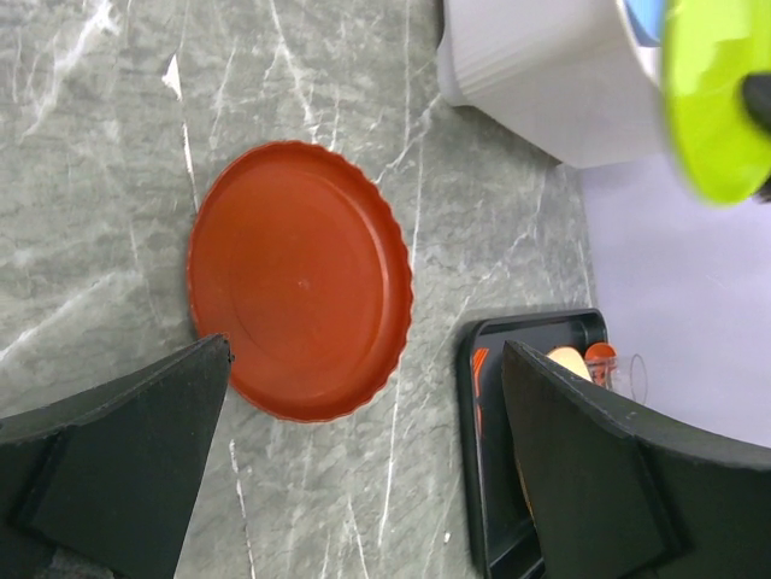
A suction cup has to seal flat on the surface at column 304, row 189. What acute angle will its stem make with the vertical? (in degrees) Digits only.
3

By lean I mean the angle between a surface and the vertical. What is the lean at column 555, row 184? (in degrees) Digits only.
90

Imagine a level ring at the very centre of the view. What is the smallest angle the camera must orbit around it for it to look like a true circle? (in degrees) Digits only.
47

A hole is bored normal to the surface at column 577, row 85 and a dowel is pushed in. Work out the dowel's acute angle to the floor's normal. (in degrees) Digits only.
81

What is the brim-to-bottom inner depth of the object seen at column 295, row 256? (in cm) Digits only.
1.6

